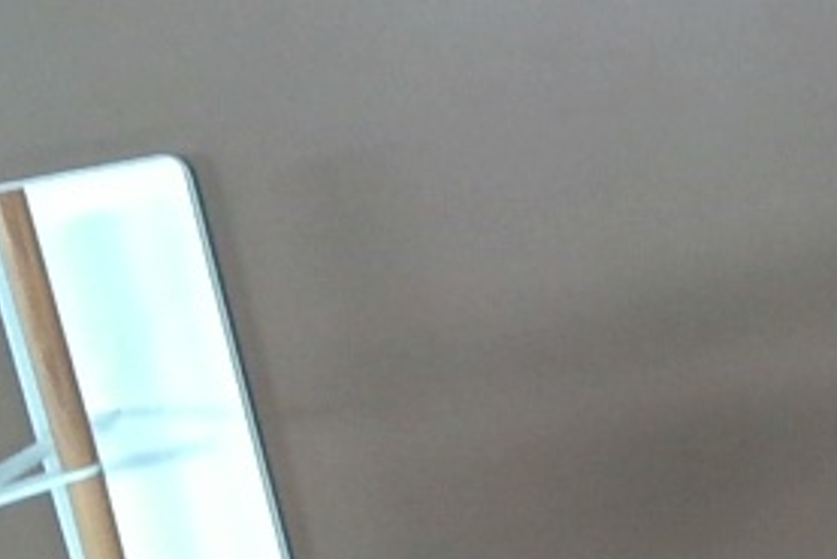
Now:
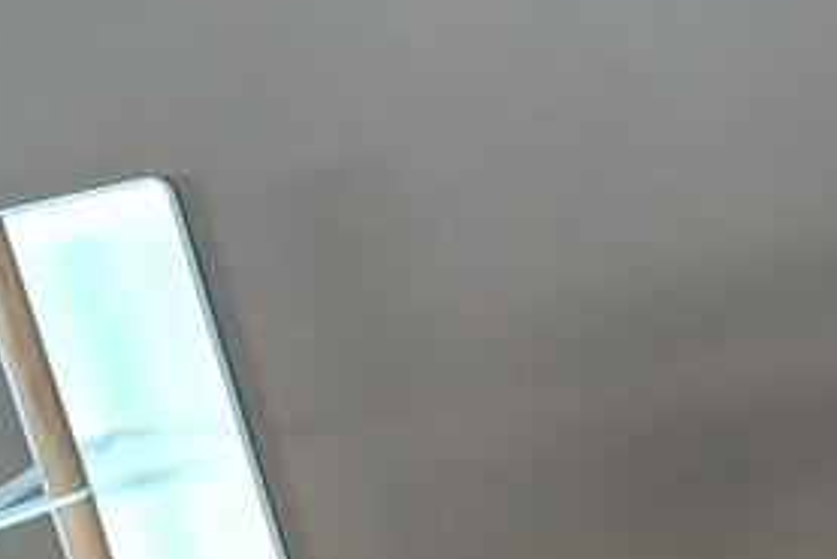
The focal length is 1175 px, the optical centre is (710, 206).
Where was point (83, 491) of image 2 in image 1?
[92, 466]
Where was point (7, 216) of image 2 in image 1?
[26, 187]
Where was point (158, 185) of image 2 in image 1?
[174, 164]
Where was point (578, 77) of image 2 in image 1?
[601, 72]
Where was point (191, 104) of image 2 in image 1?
[212, 84]
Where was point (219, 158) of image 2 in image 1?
[237, 139]
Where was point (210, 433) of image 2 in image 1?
[216, 414]
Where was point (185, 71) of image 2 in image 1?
[208, 50]
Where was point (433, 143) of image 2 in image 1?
[453, 133]
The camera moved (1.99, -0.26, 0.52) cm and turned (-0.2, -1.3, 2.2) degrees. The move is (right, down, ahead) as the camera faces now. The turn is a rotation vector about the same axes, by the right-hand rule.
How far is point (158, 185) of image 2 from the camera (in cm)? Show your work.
Same point in image 1: (174, 164)
Lens distortion: small
Without the rotation = (174, 164) rotated by (0.2, 1.3, -2.2) degrees = (205, 180)
Shift in x = 205 − 158 = 47 px
Pixels from centre = 205 − 710 = -505 px
Depth = (focal length × move right − pixels from centre × move ahead) / shift = (1175 × 1.99 − (-505) × 0.52) / 47 = (2338.25 − (-262.6)) / 47 = 2600.85 / 47 = 55.3 cm
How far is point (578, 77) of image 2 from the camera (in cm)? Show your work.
Same point in image 1: (601, 72)
Lens distortion: small
Without the rotation = (601, 72) rotated by (0.2, 1.3, -2.2) degrees = (623, 72)
Shift in x = 623 − 578 = 45 px
Pixels from centre = 623 − 710 = -87 px
Depth = (focal length × move right − pixels from centre × move ahead) / shift = (1175 × 1.99 − (-87) × 0.52) / 45 = (2338.25 − (-45.24)) / 45 = 2383.49 / 45 = 53.0 cm
